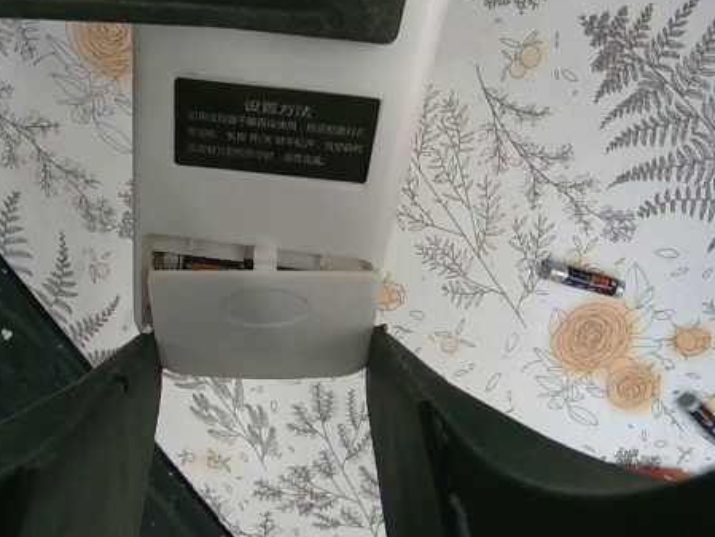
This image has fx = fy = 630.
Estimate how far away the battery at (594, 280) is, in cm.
33.0
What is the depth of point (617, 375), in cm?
34.3
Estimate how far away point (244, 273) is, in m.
0.132
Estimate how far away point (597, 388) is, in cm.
34.6
